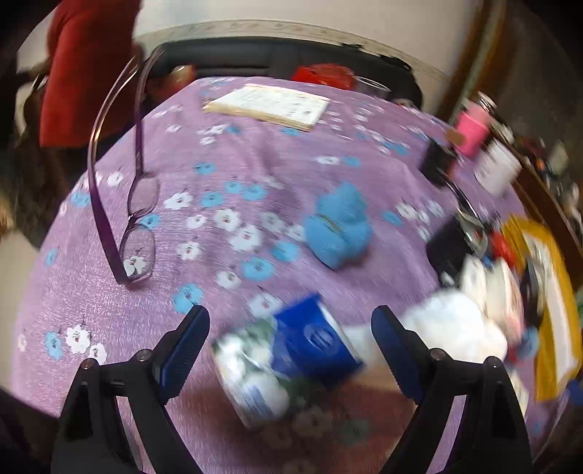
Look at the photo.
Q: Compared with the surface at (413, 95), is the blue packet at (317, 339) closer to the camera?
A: yes
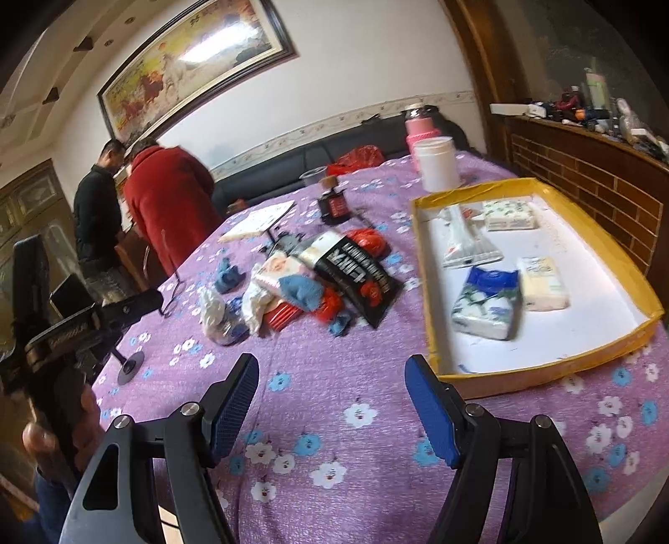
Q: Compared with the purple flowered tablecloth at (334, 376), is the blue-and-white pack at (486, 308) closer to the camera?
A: yes
